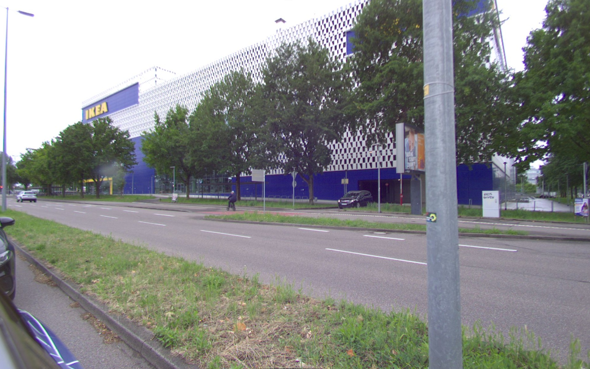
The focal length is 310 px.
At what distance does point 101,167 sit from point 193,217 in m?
43.7

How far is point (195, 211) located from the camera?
26542 millimetres

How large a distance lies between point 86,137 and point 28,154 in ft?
114

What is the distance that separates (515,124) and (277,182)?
36532mm

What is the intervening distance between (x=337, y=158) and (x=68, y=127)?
183 feet

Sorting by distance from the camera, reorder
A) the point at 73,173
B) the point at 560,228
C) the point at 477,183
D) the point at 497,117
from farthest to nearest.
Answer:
the point at 73,173 → the point at 477,183 → the point at 497,117 → the point at 560,228

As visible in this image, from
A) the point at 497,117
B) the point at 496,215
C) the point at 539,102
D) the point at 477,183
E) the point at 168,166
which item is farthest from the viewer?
the point at 168,166

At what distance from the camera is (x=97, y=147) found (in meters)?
61.6

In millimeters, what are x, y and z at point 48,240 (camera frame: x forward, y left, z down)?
(8251, 6506, 1487)

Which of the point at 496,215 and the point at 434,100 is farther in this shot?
the point at 496,215

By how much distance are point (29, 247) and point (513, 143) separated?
25.4m

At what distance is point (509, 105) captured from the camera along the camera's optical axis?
792 inches

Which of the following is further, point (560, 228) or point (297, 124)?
point (297, 124)

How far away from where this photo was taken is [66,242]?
788 centimetres

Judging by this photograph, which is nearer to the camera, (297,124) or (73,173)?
(297,124)

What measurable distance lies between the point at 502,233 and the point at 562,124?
10.8m

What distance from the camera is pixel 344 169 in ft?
145

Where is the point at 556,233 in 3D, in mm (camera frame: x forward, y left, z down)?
(11192, -9718, 1775)

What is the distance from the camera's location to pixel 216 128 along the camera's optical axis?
35.7 metres

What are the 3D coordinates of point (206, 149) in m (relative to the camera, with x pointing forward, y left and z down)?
(34.78, 9.48, -3.76)

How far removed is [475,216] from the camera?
17328 mm

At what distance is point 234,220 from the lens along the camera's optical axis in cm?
1673

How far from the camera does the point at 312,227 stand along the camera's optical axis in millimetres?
13662
